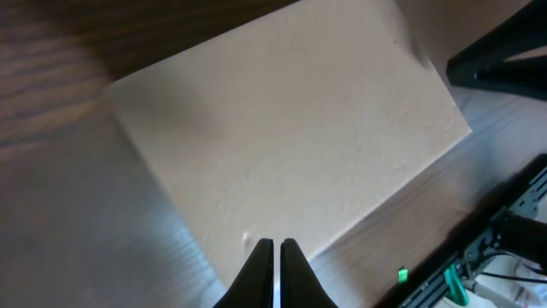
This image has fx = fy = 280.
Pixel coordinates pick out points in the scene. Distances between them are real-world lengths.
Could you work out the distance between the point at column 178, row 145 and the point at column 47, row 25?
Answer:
They're about 15.3 cm apart.
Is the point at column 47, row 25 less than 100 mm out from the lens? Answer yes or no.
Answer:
no
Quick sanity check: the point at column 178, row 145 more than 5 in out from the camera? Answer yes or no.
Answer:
yes
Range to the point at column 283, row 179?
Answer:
Its depth is about 18.5 cm.
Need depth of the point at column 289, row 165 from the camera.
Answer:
It's 18.5 cm away.
